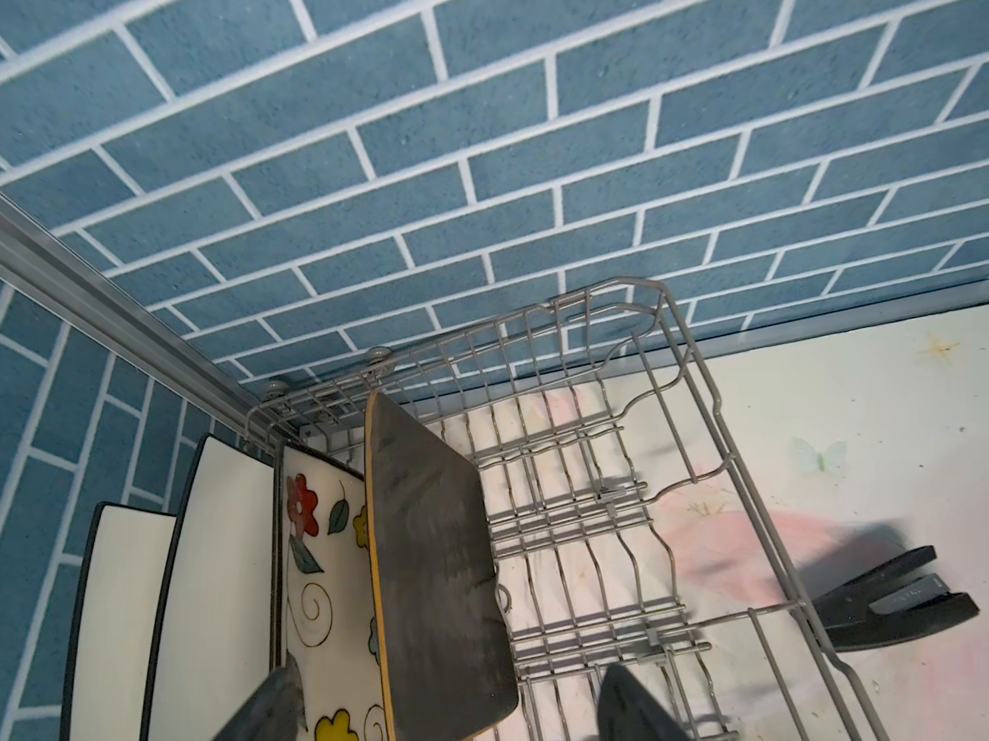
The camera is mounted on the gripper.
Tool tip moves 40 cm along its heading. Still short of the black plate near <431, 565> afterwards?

no

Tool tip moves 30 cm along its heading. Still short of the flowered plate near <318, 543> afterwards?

no

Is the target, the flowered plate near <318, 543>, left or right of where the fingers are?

left

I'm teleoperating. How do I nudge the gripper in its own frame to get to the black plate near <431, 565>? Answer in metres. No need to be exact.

left: 0.01, down: 0.13, forward: 0.17

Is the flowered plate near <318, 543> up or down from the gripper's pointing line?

down

